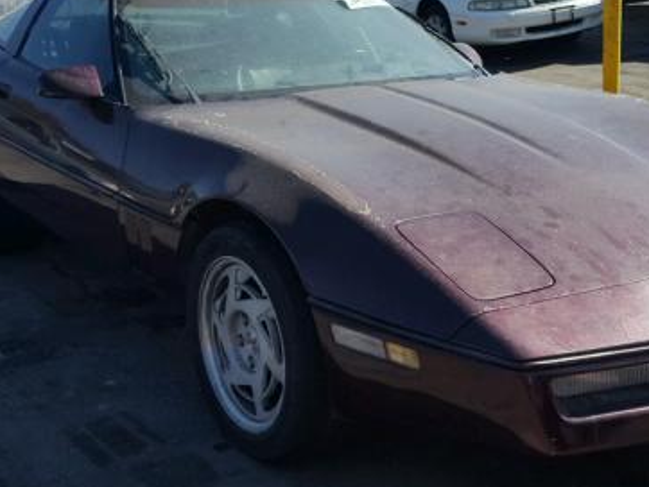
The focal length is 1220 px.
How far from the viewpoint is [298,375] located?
3.47m

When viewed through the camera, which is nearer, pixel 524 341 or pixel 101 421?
pixel 524 341

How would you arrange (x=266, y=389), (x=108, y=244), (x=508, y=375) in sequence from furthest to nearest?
(x=108, y=244), (x=266, y=389), (x=508, y=375)

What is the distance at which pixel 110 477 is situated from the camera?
3.77 meters

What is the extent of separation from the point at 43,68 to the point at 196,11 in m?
0.84

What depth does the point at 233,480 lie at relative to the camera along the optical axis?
3.69m

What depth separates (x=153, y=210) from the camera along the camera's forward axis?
424cm

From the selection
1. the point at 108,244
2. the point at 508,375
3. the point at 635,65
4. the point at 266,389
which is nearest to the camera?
the point at 508,375

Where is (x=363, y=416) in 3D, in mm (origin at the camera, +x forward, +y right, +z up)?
(3402, 108, -478)

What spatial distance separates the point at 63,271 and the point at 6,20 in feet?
4.22

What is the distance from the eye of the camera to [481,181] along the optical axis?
3628 mm

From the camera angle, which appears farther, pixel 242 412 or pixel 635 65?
pixel 635 65

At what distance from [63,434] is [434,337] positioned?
155 cm

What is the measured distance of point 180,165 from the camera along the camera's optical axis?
162 inches

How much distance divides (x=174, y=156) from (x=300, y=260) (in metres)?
0.91

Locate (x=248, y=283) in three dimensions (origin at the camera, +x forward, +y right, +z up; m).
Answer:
(3.81, -0.23, -0.12)

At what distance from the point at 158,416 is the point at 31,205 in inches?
62.8

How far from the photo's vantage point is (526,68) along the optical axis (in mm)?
11493

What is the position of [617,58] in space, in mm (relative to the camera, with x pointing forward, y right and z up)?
(8131, 1986, 1256)

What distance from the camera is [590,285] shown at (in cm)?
319

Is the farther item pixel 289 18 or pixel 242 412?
pixel 289 18

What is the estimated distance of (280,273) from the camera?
3515 mm

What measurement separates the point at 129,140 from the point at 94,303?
1.14 metres
